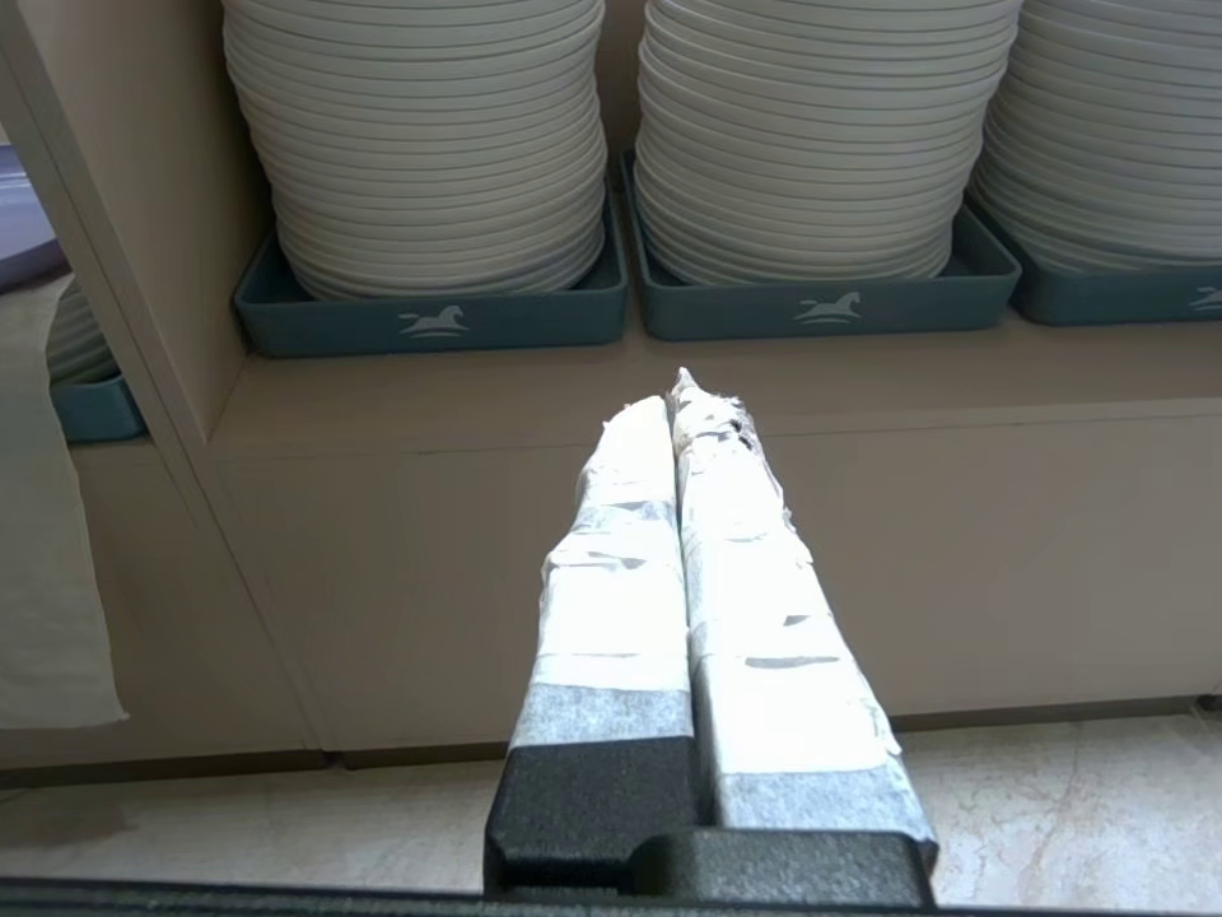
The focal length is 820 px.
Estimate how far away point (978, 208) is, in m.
0.600
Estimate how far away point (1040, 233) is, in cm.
57.0
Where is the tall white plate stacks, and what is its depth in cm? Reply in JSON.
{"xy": [423, 142], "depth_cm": 47.1}
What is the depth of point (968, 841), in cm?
71.5
